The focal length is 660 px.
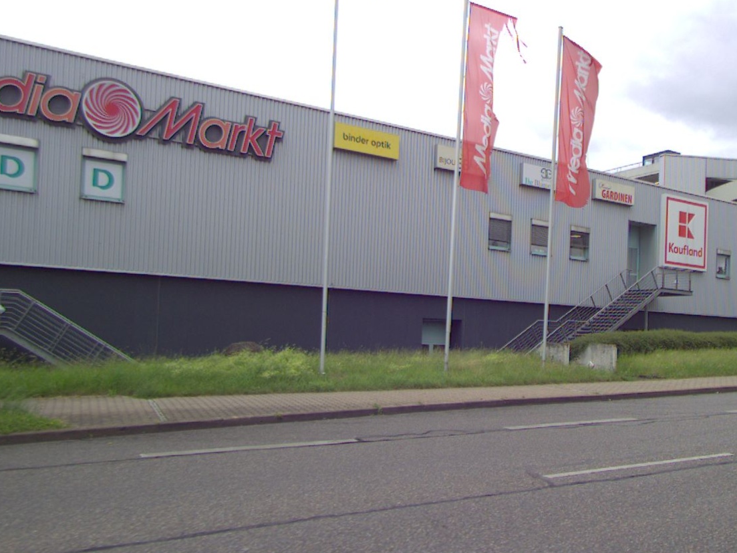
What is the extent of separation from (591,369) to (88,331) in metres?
15.1

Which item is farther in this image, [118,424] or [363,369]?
[363,369]

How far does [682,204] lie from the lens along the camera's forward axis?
3748 centimetres

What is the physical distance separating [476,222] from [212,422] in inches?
865

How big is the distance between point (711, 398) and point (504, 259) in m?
17.8

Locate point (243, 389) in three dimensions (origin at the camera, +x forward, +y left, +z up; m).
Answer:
(13.89, 2.59, -2.28)

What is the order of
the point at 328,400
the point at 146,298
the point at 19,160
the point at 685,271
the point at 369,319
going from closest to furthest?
the point at 328,400
the point at 19,160
the point at 146,298
the point at 369,319
the point at 685,271

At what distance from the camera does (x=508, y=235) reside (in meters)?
31.7

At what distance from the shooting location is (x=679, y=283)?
1480 inches

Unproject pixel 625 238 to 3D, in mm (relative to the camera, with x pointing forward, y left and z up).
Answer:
(37183, -14946, 2140)

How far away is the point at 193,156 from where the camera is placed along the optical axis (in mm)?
25003

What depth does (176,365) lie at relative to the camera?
14.6 m

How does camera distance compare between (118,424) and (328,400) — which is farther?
(328,400)

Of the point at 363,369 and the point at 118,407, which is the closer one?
the point at 118,407

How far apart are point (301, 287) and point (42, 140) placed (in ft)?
33.1

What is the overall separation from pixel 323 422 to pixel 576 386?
24.2 feet

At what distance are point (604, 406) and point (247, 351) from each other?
28.0 feet

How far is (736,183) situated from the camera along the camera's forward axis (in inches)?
1986

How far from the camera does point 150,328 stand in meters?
24.2

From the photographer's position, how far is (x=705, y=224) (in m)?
38.9

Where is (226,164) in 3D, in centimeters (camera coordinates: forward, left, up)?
(2558, 530, 400)

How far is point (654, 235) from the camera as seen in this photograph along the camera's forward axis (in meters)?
36.6

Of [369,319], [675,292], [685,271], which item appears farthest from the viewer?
[675,292]
